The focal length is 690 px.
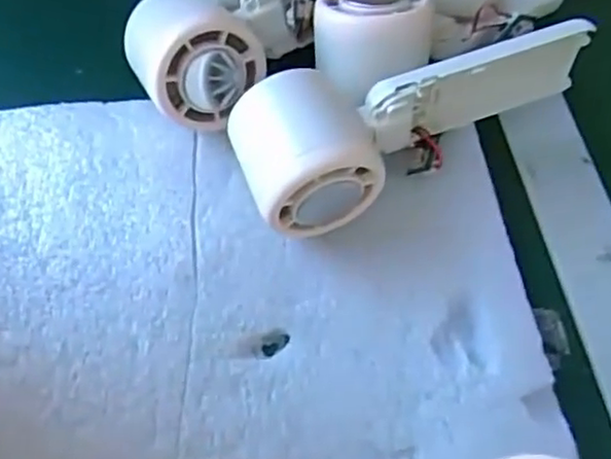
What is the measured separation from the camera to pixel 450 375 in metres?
0.291

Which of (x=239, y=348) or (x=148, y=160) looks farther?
(x=148, y=160)

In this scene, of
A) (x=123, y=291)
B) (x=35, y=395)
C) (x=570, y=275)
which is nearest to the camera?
(x=35, y=395)

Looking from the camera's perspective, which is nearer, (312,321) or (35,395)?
(35,395)

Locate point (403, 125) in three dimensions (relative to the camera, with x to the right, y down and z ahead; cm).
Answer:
(4.4, -4.6, 31.2)

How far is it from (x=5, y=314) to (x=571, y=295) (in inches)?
10.02

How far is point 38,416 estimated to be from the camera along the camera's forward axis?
26.7 cm

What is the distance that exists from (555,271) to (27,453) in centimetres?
24.6

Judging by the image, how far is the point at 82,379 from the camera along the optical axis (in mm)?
277

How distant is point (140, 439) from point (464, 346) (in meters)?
0.140

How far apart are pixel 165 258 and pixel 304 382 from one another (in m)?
0.083

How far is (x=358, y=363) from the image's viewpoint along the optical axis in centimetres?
29.3

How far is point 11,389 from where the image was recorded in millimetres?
272

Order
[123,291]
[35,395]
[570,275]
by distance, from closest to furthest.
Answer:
[35,395]
[123,291]
[570,275]

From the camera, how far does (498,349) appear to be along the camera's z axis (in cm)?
29.8

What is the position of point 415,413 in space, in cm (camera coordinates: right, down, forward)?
(4.5, 7.5, 28.3)

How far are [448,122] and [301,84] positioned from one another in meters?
0.078

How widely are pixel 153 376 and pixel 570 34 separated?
232 millimetres

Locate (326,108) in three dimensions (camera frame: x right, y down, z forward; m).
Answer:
(0.010, -0.055, 0.320)

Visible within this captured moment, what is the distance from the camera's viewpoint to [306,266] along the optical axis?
0.313 m

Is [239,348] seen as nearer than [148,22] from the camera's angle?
Yes

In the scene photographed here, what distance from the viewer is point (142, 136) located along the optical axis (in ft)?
1.127

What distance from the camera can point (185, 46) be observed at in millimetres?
312
